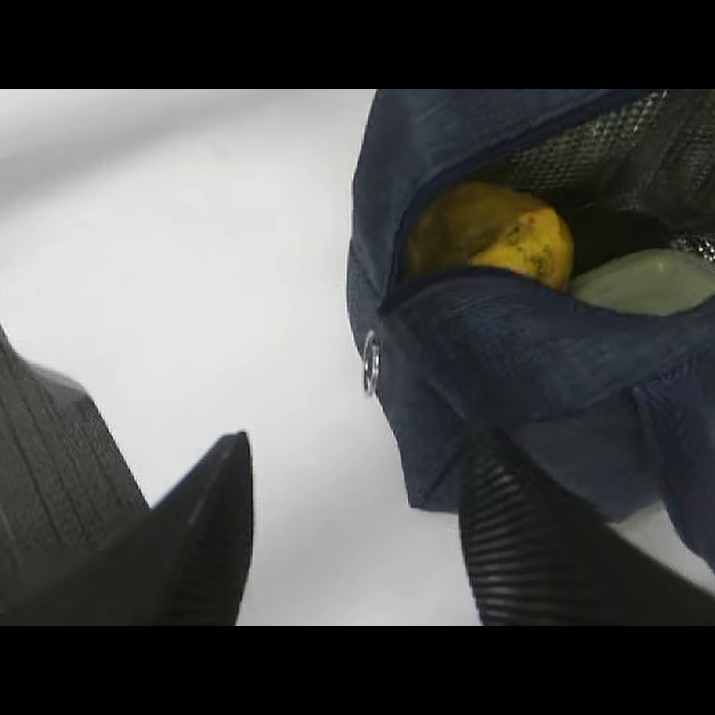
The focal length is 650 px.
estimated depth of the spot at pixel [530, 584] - 85 mm.
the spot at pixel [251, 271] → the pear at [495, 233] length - 191 mm.
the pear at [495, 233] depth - 265 mm.
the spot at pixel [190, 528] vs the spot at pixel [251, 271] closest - The spot at pixel [190, 528].
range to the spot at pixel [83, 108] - 506 mm.
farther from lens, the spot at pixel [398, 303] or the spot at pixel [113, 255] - The spot at pixel [113, 255].
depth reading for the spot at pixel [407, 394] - 285 mm.
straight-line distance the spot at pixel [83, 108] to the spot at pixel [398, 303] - 420 mm.
